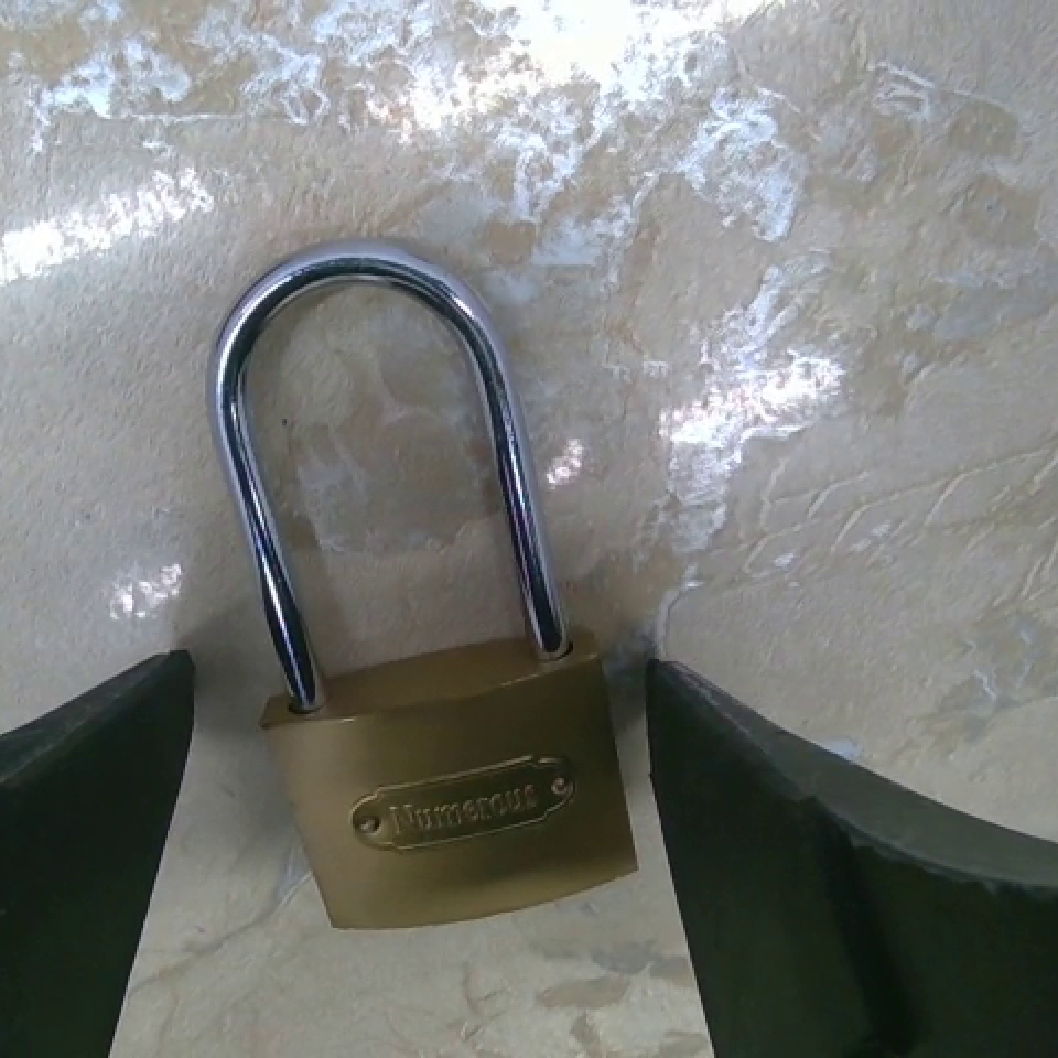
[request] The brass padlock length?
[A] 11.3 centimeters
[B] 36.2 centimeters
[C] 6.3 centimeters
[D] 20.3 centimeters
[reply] [A] 11.3 centimeters
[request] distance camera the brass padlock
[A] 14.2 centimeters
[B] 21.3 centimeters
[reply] [A] 14.2 centimeters
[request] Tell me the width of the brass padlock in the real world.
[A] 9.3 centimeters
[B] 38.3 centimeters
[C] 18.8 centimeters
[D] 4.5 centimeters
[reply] [D] 4.5 centimeters
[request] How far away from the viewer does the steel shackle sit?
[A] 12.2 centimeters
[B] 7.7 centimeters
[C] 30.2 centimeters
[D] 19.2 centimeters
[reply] [A] 12.2 centimeters
